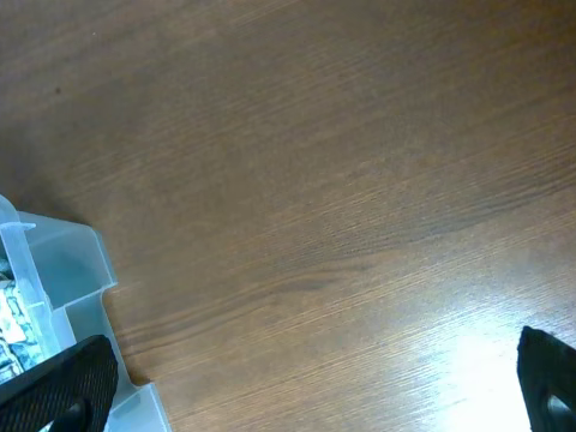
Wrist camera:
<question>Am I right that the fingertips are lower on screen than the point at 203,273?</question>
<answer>Yes</answer>
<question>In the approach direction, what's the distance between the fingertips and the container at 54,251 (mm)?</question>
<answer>184</answer>
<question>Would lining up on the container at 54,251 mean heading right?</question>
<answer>No</answer>
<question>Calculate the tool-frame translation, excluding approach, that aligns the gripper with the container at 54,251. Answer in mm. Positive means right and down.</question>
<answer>(-189, 77)</answer>
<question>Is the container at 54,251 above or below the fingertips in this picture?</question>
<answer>Above</answer>
